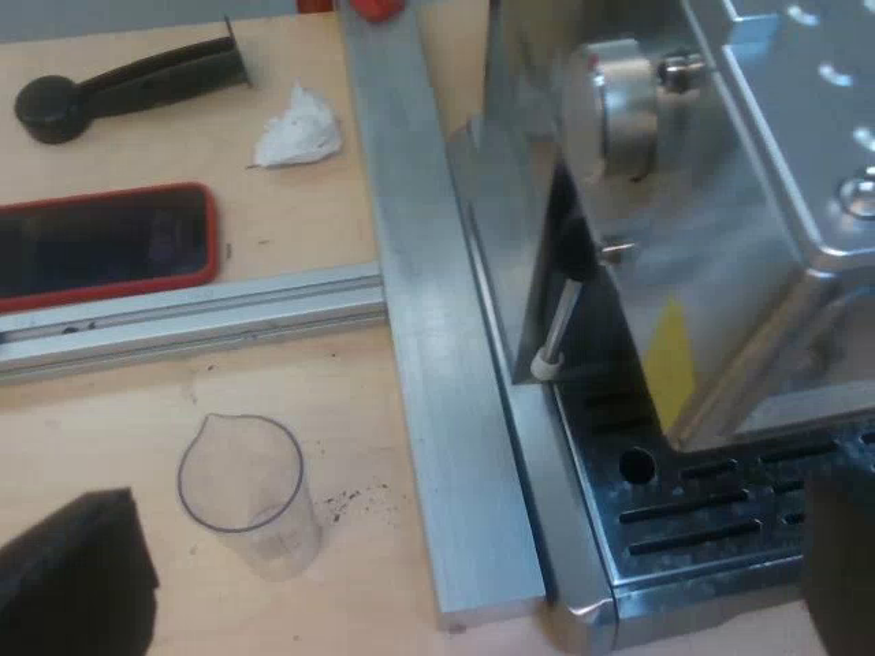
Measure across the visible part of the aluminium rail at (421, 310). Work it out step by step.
Real size ≈ 5.1 cm
Edge pixels: (388, 316), (477, 301)
Size in the image = √((477 - 388)² + (316 - 301)²) = 90 px
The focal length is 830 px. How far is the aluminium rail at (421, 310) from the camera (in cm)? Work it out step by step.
Depth = focal length · real size / size in the image = 830 · 5.1 / 90 = 47.0 cm
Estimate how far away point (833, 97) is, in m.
0.156
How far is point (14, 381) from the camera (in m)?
0.488
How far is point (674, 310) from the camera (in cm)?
21.6
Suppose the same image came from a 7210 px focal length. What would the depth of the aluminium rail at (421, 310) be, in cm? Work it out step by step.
Depth = focal length · real size / size in the image = 7210 · 5.1 / 90 = 408.6 cm
